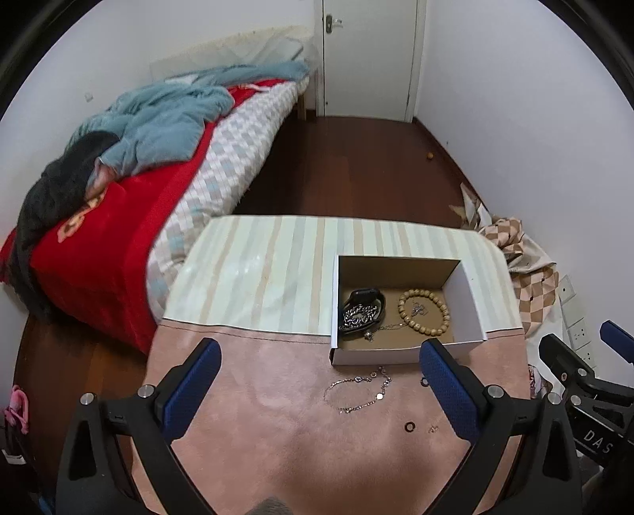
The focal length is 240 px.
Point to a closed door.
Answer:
[369,56]

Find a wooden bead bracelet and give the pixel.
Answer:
[424,313]

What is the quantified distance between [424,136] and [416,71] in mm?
647

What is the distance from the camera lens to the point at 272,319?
0.32m

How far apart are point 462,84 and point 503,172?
688mm

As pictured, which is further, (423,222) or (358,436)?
(423,222)

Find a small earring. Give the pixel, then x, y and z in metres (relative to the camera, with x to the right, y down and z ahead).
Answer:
(432,428), at (0.137, 0.192, 0.223)

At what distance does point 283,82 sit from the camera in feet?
3.76

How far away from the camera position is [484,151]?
967mm

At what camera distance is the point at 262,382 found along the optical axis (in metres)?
0.27

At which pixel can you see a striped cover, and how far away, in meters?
[258, 269], 0.364 meters

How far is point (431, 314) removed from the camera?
1.033ft

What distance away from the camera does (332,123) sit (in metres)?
1.83

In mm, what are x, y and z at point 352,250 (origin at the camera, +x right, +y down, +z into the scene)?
(54, -29, 386)

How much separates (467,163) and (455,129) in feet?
0.95

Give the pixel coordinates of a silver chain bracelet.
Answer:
[359, 390]

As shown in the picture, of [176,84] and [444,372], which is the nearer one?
[444,372]

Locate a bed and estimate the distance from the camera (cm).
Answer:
(119,206), 39.8 cm

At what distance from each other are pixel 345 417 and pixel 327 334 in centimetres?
10.9

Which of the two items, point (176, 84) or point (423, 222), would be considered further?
point (423, 222)

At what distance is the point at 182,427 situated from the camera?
0.06 meters

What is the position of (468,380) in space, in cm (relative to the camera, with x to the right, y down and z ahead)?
(5.6, 4.2, 7.2)

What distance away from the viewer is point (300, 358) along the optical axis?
28.6 cm
